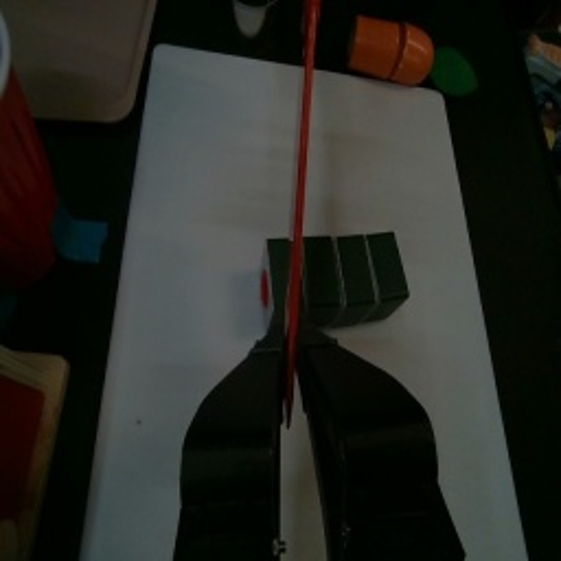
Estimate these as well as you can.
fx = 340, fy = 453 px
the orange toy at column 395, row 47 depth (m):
0.284
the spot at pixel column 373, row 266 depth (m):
0.205
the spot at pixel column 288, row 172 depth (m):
0.262
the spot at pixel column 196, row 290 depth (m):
0.225
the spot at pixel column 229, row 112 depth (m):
0.271
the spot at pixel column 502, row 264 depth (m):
0.264
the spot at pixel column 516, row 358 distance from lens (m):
0.241
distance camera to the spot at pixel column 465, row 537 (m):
0.201
